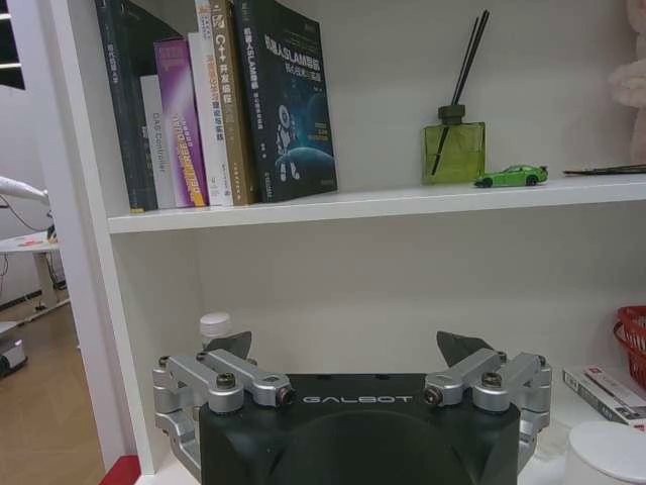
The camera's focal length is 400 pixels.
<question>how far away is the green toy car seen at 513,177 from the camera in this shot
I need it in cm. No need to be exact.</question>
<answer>46</answer>
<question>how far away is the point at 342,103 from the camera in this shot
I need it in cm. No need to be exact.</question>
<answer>64</answer>
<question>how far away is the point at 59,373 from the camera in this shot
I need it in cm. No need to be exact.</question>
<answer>245</answer>
